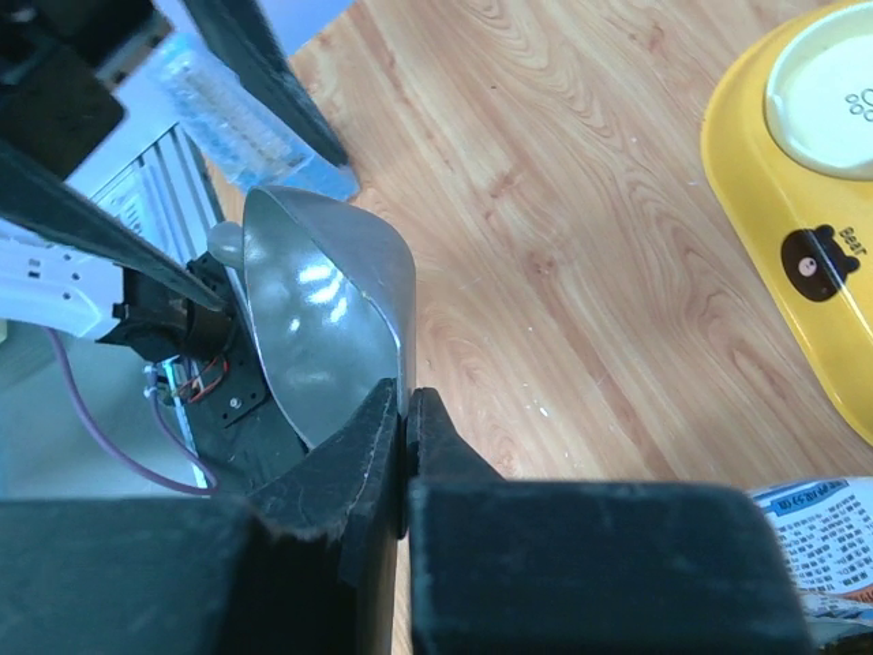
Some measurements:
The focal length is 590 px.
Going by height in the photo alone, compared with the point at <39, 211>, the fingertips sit lower.
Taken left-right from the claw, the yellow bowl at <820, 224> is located 26.4 cm to the right.
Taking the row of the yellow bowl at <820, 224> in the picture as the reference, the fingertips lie below it.
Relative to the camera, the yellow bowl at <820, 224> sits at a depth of 38.5 cm.
